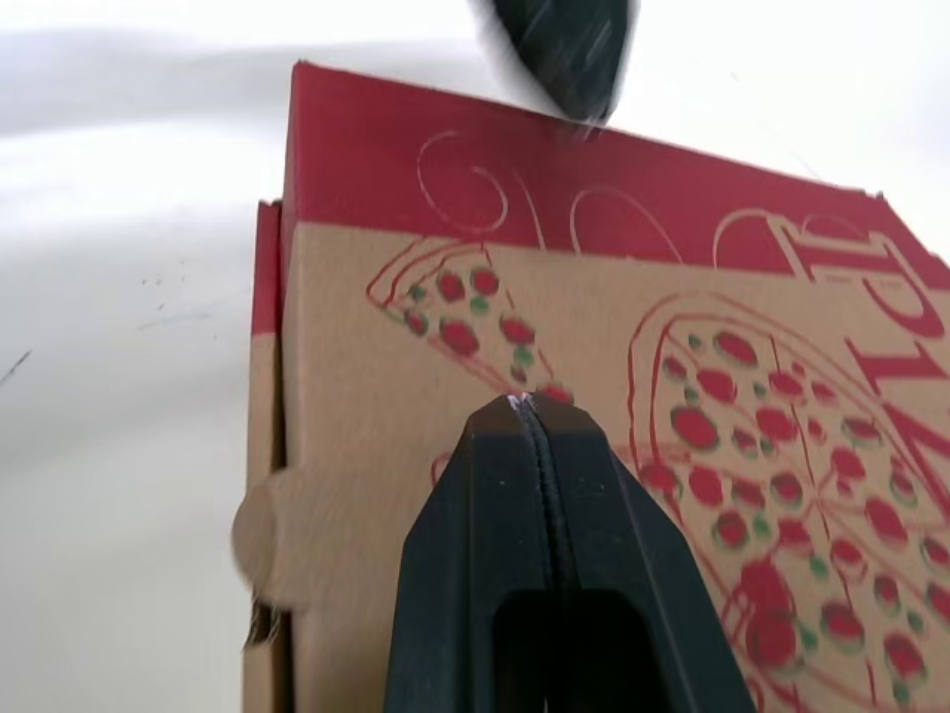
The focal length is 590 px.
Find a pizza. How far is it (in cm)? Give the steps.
Position in the image: (440, 288)
Endpoints: (401, 251), (572, 394)
Span in the image = sqrt((572 - 401)^2 + (394 - 251)^2) = 223 px
True span: about 4.4 cm
Distance from the camera = focal length * true span / span in the image = 590 * 4.4 / 223 = 11.6 cm
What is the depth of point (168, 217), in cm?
23.4
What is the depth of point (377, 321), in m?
0.108
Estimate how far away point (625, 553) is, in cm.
6.1
